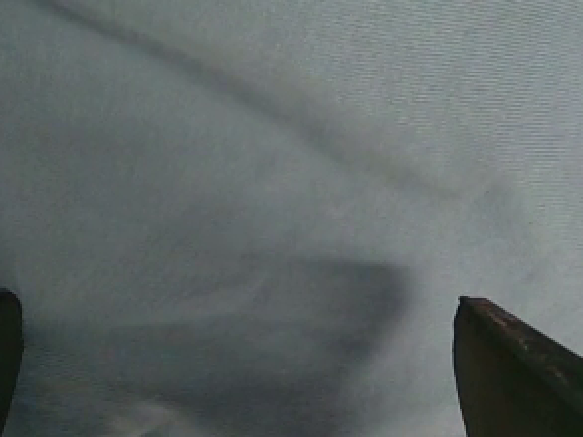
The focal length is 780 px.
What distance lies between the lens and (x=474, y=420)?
5.32 inches

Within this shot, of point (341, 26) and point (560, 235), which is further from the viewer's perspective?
point (560, 235)

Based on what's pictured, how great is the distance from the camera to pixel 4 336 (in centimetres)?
14.0

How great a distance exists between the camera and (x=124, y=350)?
15.7 cm

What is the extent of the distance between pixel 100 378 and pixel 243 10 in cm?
7.8

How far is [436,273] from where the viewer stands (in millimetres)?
181

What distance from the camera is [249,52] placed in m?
0.144

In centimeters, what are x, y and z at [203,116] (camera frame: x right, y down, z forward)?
(-1.7, -1.9, 14.7)

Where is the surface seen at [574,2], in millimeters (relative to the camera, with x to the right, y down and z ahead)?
(62, -47, 173)

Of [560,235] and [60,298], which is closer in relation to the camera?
[60,298]

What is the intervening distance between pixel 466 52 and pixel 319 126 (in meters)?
0.035

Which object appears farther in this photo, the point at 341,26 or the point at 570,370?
the point at 341,26

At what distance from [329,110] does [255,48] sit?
0.065 ft

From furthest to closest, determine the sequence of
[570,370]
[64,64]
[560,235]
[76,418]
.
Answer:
[560,235] → [76,418] → [64,64] → [570,370]

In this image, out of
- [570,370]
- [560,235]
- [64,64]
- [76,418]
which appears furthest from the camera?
[560,235]

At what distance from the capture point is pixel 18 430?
155mm

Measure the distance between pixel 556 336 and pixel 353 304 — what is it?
0.197ft

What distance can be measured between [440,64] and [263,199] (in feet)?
0.149

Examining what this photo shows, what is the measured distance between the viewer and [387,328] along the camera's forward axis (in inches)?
7.08

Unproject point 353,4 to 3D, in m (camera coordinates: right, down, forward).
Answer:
(0.012, -0.041, 0.149)

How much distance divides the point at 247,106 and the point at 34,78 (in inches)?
1.55

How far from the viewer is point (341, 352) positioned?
0.178m

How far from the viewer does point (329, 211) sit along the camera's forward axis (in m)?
0.165
